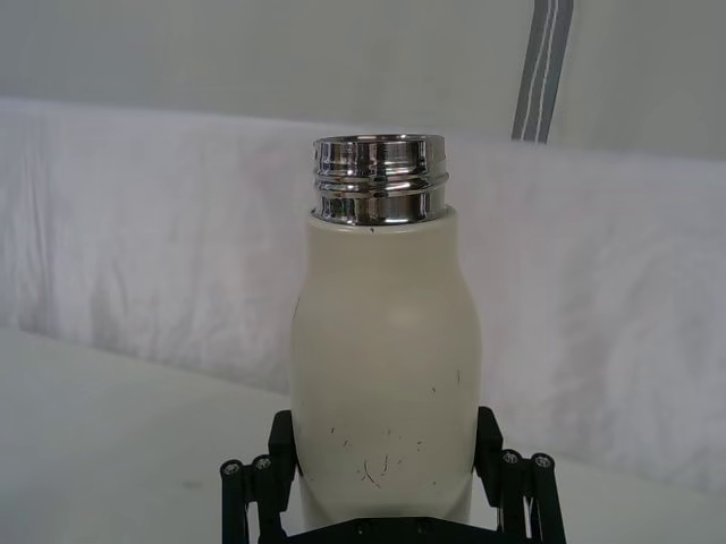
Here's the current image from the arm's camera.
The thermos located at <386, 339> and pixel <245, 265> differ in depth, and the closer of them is the thermos located at <386, 339>.
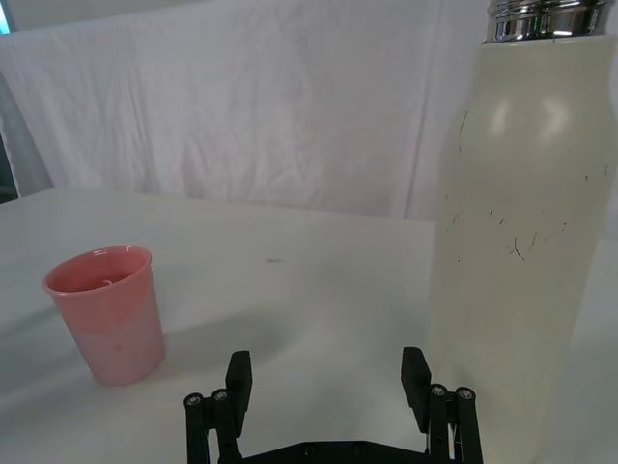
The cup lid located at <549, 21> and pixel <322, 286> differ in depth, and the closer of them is the cup lid located at <549, 21>.
